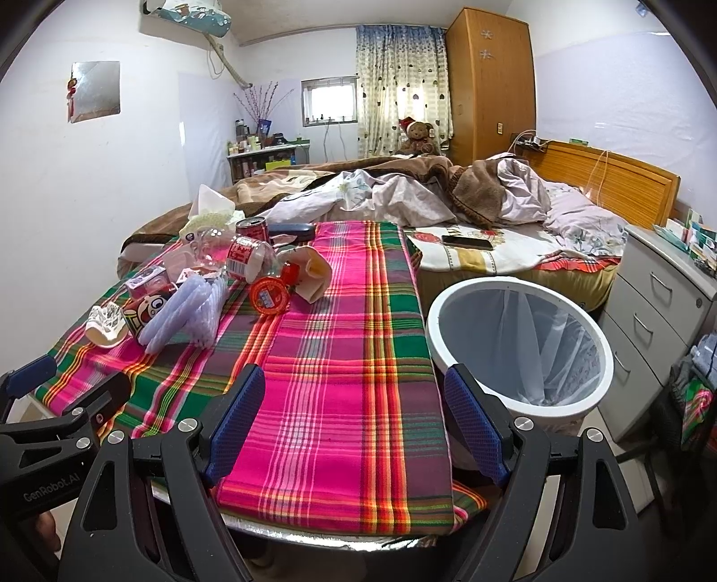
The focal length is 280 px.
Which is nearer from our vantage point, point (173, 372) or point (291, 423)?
point (291, 423)

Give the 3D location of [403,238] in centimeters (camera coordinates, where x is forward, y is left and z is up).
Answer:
(51.8, -9.9, 11.4)

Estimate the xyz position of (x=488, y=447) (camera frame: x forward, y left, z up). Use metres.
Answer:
(0.068, -0.042, -0.046)

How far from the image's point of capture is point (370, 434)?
189mm

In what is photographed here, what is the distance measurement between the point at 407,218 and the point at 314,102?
2350 millimetres

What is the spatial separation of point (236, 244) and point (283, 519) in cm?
30.7

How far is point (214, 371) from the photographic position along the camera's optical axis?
9.65 inches

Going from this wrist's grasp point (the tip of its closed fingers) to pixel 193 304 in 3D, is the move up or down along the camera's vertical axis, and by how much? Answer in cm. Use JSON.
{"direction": "up", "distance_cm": 2.9}

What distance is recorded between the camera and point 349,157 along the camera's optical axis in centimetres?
260.5

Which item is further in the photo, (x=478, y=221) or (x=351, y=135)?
(x=351, y=135)

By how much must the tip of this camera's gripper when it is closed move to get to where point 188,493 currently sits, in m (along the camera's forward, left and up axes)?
(-0.084, 0.040, -0.011)

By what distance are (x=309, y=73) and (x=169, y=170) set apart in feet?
5.727

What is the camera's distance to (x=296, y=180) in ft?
4.861

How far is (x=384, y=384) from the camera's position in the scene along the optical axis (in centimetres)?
23.0

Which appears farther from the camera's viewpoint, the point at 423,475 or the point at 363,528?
the point at 423,475

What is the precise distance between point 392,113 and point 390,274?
2.581 meters

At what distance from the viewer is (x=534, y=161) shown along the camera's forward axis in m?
1.481

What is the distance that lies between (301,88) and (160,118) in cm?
154.9

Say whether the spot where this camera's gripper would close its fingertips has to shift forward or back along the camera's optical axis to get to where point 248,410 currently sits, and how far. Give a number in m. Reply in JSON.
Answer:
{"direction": "back", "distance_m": 0.037}

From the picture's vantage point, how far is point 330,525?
0.413 ft

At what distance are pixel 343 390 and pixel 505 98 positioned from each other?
2.302m

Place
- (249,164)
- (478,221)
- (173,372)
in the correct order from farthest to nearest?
(249,164)
(478,221)
(173,372)

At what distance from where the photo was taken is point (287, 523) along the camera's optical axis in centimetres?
12.7

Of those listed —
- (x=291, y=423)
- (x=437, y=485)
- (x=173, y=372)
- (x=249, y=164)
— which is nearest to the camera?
(x=437, y=485)

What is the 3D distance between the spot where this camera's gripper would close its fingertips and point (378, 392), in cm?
10.5

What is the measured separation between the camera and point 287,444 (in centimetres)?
18.1

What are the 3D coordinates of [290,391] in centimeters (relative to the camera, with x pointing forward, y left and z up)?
(22.5, 5.3, -8.1)
